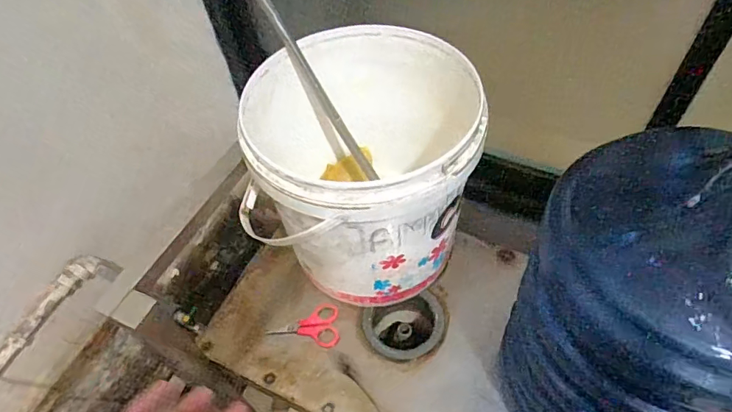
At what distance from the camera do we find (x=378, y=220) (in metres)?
0.561

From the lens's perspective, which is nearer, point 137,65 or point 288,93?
point 288,93

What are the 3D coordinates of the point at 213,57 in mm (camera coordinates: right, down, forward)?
(-346, -338, 1110)

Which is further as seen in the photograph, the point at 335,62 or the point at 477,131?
the point at 335,62

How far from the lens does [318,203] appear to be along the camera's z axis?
0.531 metres

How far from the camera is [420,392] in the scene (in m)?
0.671

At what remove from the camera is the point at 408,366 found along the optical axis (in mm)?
701

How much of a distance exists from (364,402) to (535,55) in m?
0.547

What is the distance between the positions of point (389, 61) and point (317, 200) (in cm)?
28.9

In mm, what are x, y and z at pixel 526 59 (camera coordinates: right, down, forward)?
(233, -214, 713)

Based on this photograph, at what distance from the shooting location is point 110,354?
3.523 ft

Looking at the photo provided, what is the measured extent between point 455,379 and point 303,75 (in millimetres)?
472

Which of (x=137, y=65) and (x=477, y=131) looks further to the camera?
(x=137, y=65)

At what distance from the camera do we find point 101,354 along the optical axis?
41.92 inches

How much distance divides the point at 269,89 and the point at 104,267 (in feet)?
2.046

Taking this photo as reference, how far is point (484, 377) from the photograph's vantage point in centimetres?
66.5

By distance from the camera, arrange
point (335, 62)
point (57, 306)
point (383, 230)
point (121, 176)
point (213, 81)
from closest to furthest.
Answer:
point (383, 230) → point (335, 62) → point (57, 306) → point (121, 176) → point (213, 81)

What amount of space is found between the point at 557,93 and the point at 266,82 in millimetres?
413

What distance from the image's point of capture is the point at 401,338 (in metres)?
0.812

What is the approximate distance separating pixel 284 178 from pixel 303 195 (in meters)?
0.028

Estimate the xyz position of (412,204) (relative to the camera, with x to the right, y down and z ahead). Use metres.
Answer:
(0.053, -0.001, 0.557)

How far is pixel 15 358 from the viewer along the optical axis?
0.881 m

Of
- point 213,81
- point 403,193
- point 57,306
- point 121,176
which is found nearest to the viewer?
point 403,193
